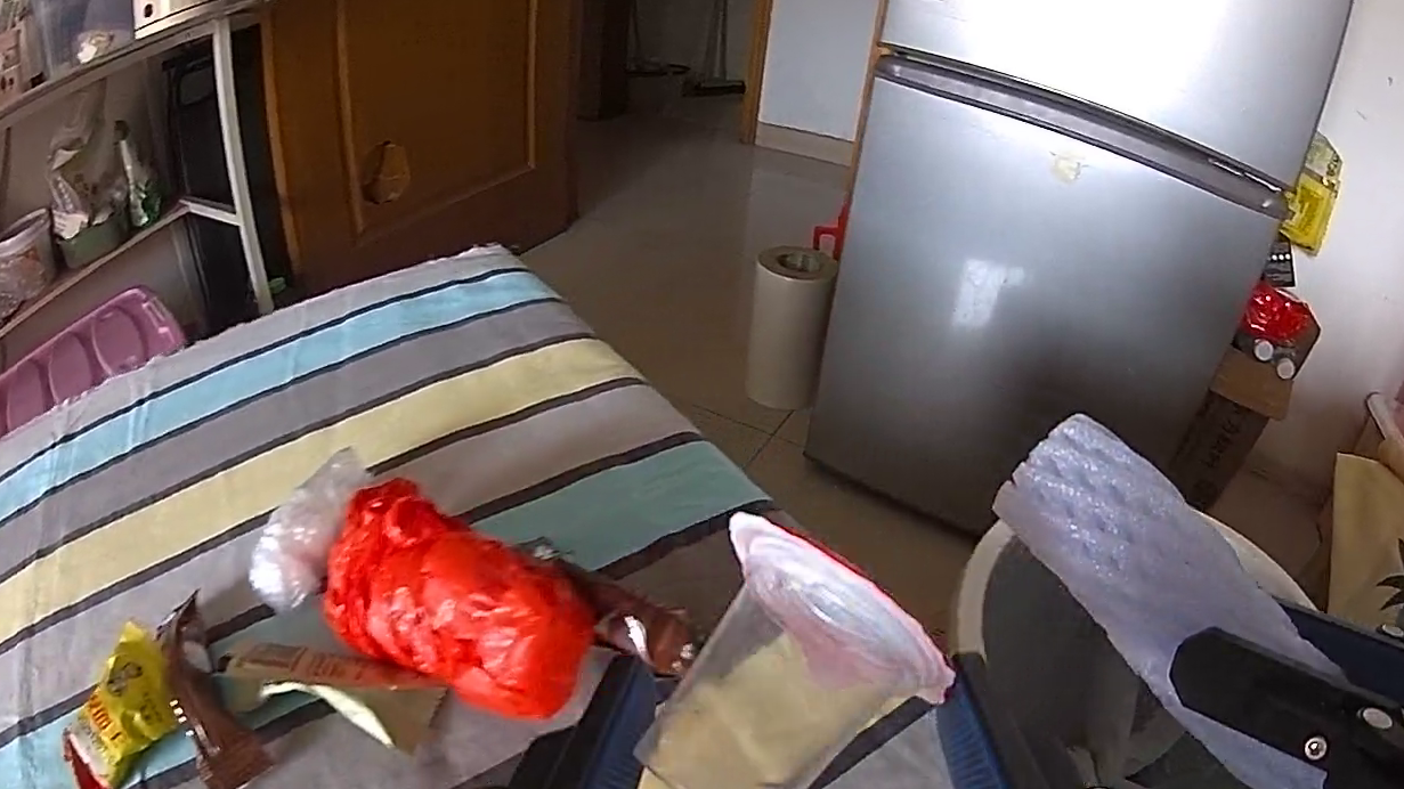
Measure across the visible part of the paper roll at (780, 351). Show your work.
True size ~ 27.7 cm
Edge pixels: (770, 408), (800, 247)
Size in the image = sqrt((800 - 770)**2 + (408 - 247)**2) = 164 px
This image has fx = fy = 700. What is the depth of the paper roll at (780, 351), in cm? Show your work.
Depth = focal length * true size / size in the image = 700 * 27.7 / 164 = 118.2 cm
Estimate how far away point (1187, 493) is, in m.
1.142
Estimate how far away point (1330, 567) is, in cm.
60.7
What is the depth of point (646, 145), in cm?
234.6
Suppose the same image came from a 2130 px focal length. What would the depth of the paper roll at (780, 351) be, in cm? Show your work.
Depth = focal length * true size / size in the image = 2130 * 27.7 / 164 = 359.8 cm
